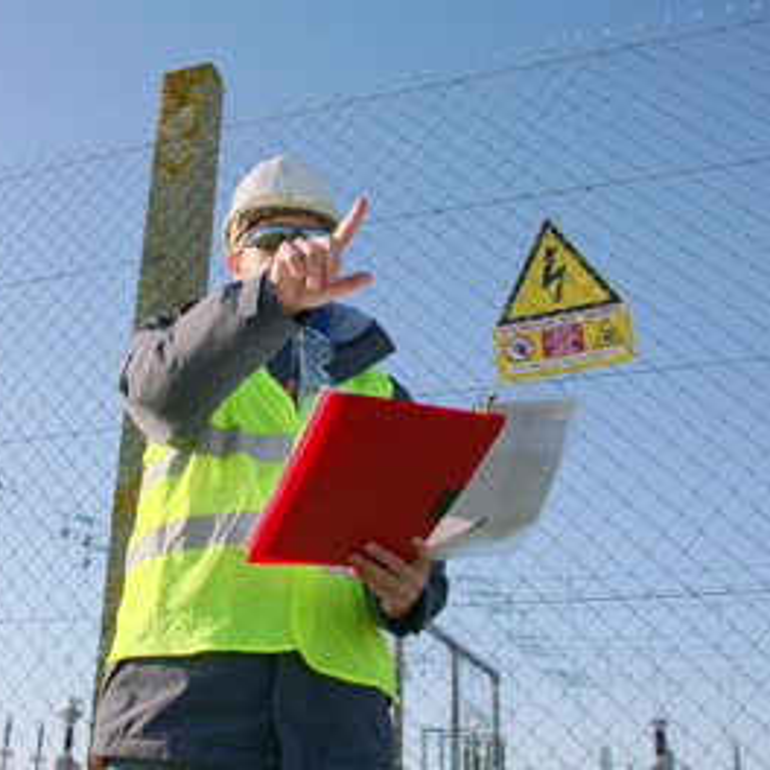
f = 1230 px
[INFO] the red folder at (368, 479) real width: 23.7 cm
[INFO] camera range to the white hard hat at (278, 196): 221.6 cm
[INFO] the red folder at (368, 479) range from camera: 156.6 cm
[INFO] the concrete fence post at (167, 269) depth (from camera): 334.8 cm
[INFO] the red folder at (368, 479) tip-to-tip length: 35.8 cm
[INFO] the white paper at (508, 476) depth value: 159.1 cm
